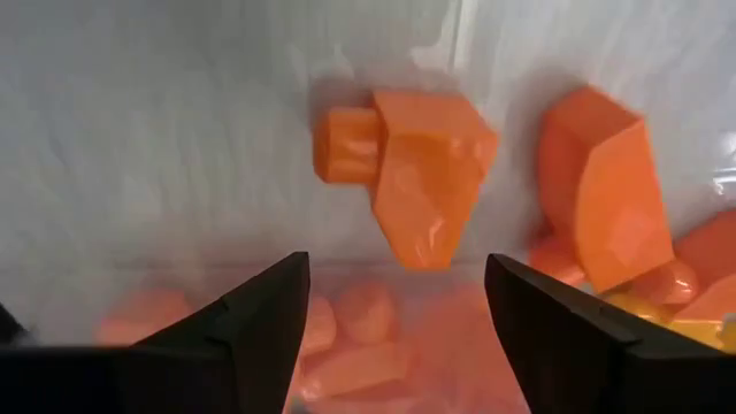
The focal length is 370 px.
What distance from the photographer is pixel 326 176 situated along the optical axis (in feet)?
0.435

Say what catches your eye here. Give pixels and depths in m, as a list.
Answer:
- orange block [420, 173]: 0.128 m

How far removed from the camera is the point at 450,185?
0.429 ft

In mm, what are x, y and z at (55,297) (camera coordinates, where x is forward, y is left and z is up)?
(179, 150, -44)

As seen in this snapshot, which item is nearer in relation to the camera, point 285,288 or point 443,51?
point 285,288

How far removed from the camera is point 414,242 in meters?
0.142

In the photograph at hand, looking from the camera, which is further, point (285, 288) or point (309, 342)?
point (309, 342)

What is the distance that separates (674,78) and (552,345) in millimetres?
143

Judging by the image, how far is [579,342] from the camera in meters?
0.070

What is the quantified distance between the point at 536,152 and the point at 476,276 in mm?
80

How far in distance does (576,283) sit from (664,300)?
2.91 inches

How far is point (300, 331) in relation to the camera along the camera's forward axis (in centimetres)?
9.3

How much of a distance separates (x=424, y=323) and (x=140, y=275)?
140mm

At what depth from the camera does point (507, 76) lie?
142 millimetres

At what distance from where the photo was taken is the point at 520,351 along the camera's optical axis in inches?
3.60

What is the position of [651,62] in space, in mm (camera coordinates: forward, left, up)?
(147, -114, 57)

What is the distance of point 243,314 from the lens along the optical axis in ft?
0.215

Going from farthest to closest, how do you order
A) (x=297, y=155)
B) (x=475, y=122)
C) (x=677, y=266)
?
(x=677, y=266), (x=297, y=155), (x=475, y=122)
